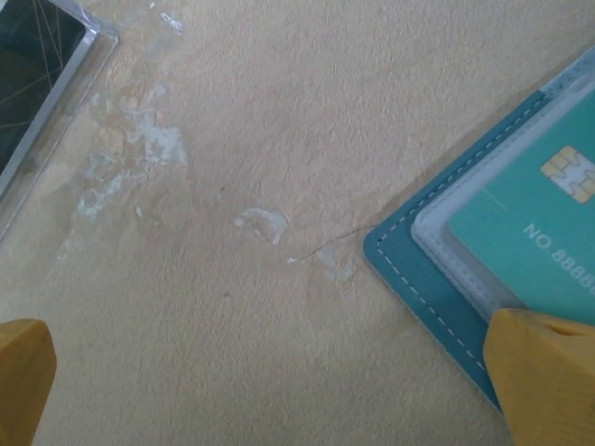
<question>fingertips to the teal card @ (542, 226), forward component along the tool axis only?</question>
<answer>0.010 meters</answer>
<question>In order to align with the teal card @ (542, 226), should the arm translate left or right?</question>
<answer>Right</answer>
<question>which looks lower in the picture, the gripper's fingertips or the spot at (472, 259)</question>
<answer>The gripper's fingertips</answer>
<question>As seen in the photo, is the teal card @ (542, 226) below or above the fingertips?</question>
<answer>Above</answer>
